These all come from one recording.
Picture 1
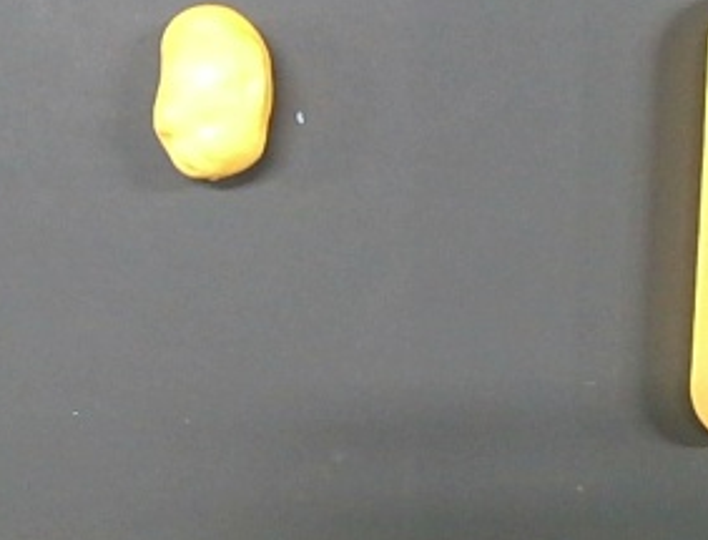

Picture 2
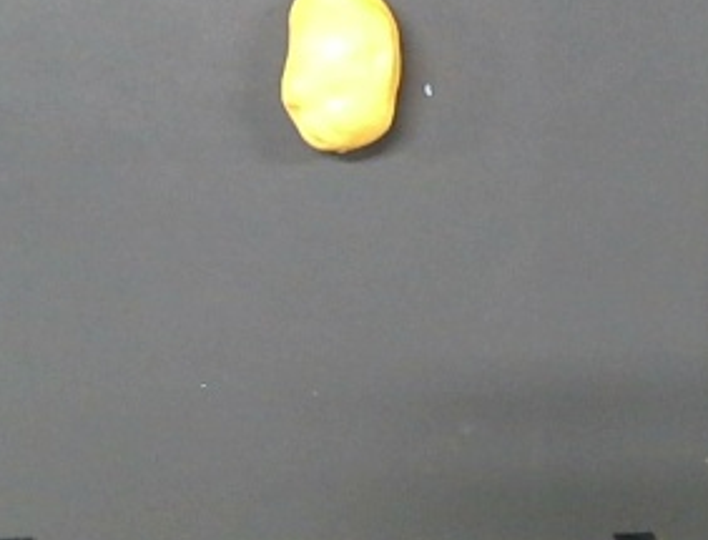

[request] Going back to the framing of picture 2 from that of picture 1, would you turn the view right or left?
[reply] left
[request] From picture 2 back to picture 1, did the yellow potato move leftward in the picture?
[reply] yes
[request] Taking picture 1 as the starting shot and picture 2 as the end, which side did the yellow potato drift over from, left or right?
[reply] left
